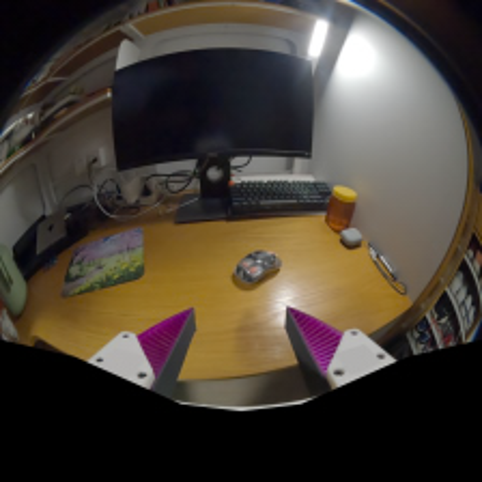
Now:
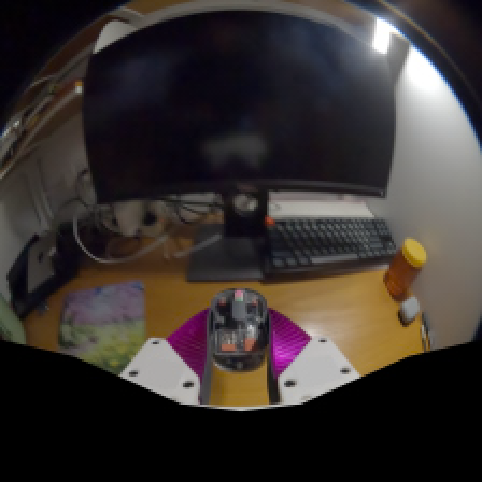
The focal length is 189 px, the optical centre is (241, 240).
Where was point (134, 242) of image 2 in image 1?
[134, 209]
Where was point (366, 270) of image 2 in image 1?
[309, 214]
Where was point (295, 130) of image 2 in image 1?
[239, 120]
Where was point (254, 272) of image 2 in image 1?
[221, 214]
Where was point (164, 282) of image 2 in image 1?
[158, 226]
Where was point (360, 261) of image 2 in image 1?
[300, 205]
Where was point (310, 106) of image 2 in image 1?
[247, 106]
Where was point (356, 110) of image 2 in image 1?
[278, 103]
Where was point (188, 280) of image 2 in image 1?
[175, 223]
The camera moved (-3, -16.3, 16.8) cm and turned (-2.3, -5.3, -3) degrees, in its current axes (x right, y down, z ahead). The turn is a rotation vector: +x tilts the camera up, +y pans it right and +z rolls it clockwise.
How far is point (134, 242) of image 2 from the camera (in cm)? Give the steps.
Match in image 1: (134, 209)
Lens distortion: too large to triangulate
Depth by eye: about 47.0 cm
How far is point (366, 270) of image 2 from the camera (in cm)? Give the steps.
Match in image 1: (309, 214)
Lens distortion: too large to triangulate
Depth by eye: about 37.6 cm
